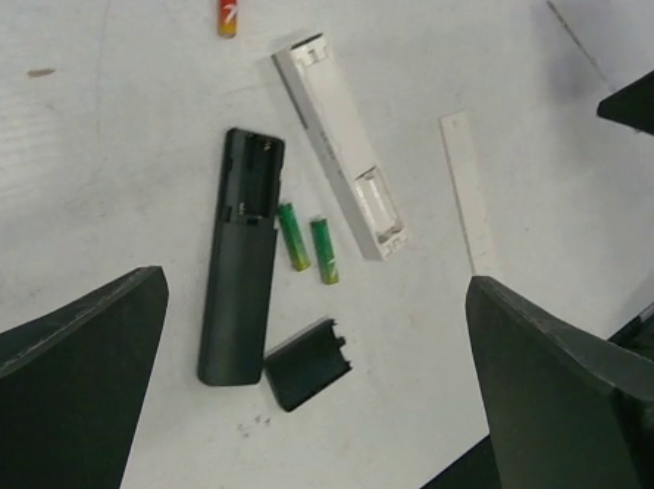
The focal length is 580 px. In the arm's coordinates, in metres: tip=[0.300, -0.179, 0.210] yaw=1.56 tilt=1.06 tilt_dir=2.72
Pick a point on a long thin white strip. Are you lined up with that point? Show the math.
Long thin white strip: at (456, 125)
Going straight down, the gripper lands at: (117, 260)
Offset right in the picture ~ 0.250 m
Offset up in the picture ~ 0.103 m
Picture right, in the arm's axes = (cos(yaw), sin(yaw)) = (cos(1.56), sin(1.56)) = (0.011, 1.000)
Picture up, in the arm's axes = (-sin(yaw), cos(yaw)) = (-1.000, 0.011)
Move = offset right * picture right + offset up * picture up = 0.250 * (0.011, 1.000) + 0.103 * (-1.000, 0.011) = (-0.100, 0.251) m
Target = tip + move = (0.300, -0.179) + (-0.100, 0.251) = (0.200, 0.072) m
Distance to move = sqrt((-0.100)**2 + 0.251**2) = 0.270 m
Lined up (within 0.02 m)? 0.270 >= 0.02, so no
